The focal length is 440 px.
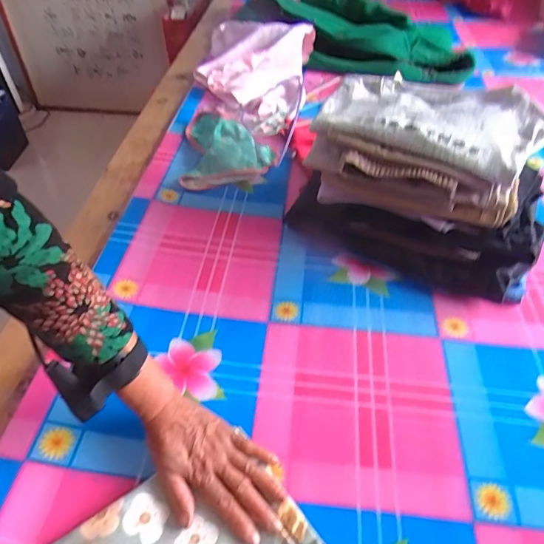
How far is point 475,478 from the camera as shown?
19.79 inches

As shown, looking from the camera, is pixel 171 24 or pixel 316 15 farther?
pixel 171 24

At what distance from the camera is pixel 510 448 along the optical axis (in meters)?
0.530

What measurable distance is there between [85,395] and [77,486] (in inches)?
4.30

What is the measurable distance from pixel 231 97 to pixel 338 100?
1.452 feet

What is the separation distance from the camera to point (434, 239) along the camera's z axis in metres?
0.660

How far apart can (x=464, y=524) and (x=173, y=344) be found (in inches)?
16.09

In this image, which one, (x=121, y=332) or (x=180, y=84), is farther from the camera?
(x=180, y=84)

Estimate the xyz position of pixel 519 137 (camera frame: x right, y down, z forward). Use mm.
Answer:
(347, -188, 624)

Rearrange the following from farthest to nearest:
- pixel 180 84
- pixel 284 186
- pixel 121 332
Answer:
pixel 180 84 → pixel 284 186 → pixel 121 332

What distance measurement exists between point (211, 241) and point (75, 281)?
37.1 cm

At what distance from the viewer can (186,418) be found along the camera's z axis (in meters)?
0.508

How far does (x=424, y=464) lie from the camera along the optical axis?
51.9 cm

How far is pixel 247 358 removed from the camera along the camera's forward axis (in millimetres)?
610

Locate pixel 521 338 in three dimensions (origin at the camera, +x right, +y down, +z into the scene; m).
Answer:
(0.359, 0.095, 0.639)

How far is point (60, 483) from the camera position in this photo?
1.582 ft

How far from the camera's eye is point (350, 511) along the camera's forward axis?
48.6 centimetres

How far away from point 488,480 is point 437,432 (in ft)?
0.233

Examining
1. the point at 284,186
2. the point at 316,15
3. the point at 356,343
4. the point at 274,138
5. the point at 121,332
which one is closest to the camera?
the point at 121,332

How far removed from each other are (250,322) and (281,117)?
2.056 ft

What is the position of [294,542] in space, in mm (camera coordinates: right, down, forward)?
(23, 275, 450)

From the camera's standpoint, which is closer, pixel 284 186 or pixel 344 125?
pixel 344 125

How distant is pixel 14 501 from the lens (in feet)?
1.522
